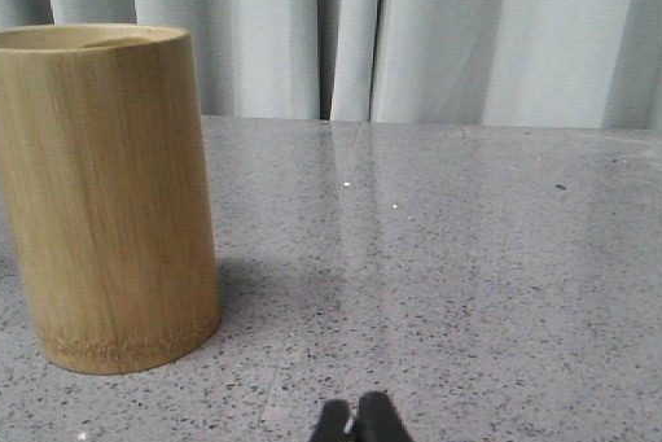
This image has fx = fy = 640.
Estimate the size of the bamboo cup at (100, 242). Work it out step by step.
True span ≈ 14.8 cm
Edge pixels: (76, 25), (115, 372)
Span in pixels = √((115 − 76)² + (372 − 25)²) = 349 px
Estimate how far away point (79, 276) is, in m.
0.24
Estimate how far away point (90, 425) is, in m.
0.24
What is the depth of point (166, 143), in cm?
23.6
